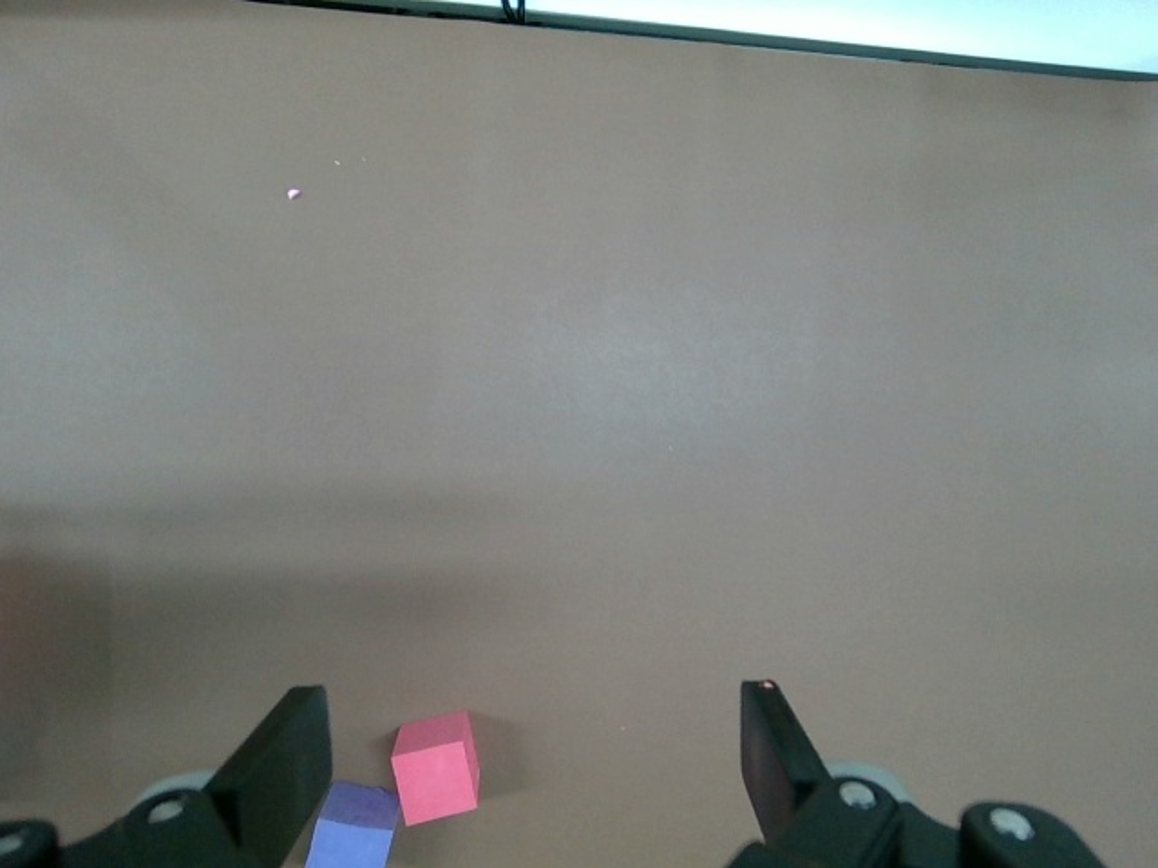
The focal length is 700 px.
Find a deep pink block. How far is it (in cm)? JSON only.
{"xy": [436, 760], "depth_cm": 56.2}
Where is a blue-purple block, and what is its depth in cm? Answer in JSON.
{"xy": [359, 814], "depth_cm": 57.5}
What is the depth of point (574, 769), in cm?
63.2
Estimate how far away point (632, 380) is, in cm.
62.7
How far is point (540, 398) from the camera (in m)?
0.621
